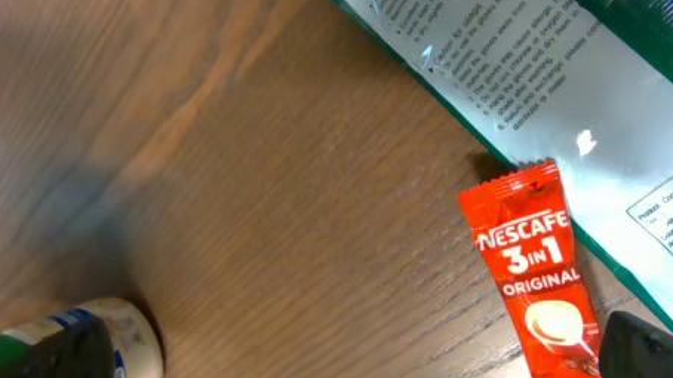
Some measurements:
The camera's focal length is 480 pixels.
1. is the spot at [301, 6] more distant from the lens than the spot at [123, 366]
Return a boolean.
false
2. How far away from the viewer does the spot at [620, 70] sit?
135 millimeters
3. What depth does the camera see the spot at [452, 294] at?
187 millimeters
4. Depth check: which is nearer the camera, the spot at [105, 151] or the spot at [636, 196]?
the spot at [636, 196]
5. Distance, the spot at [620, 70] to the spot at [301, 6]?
126 millimeters
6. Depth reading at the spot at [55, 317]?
248 millimeters
